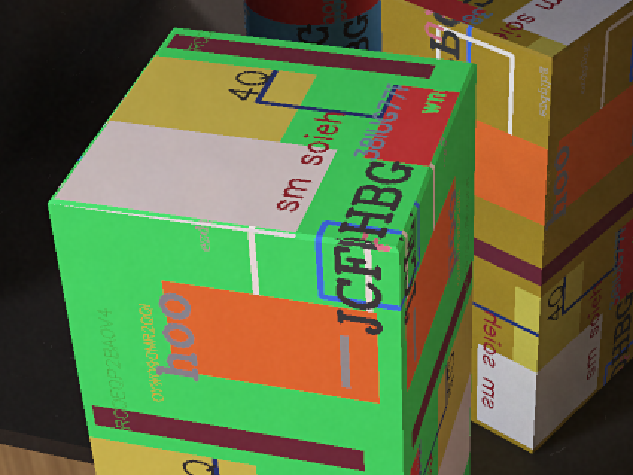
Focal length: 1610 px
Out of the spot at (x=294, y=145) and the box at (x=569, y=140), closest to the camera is the spot at (x=294, y=145).
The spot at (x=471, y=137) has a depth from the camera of 35 cm.
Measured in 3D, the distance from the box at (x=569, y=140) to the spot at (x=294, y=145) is 17 cm.
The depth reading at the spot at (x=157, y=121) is 33 cm.
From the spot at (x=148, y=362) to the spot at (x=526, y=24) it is 18 cm.
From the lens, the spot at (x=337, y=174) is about 31 cm away.
